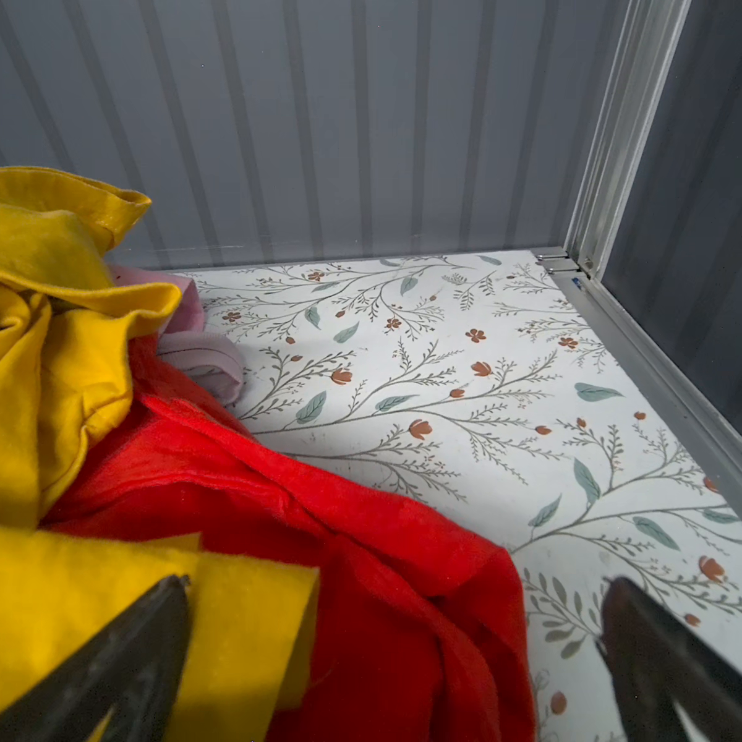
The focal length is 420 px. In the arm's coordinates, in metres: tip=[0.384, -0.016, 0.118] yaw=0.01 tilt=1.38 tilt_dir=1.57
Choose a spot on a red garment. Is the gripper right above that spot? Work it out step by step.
Red garment: pixel (420, 671)
Going straight down, the gripper lands at: (392, 682)
Gap right in the picture ≈ 0.009 m
Gap up in the picture ≈ 0.004 m
Picture right, in the arm's axes = (cos(yaw), sin(yaw)) = (cos(0.01), sin(0.01)) = (1.000, 0.010)
Picture up, in the arm's axes = (-sin(yaw), cos(yaw)) = (-0.010, 1.000)
Move = gap right × picture right + gap up × picture up = 0.009 × (1.000, 0.010) + 0.004 × (-0.010, 1.000) = (0.009, 0.004) m
Goal = tip + move = (0.384, -0.016) + (0.009, 0.004) = (0.393, -0.012) m
Length of the move = √(0.009² + 0.004²) = 0.010 m
Lined up (within 0.02 m)? 0.010 < 0.02, so yes
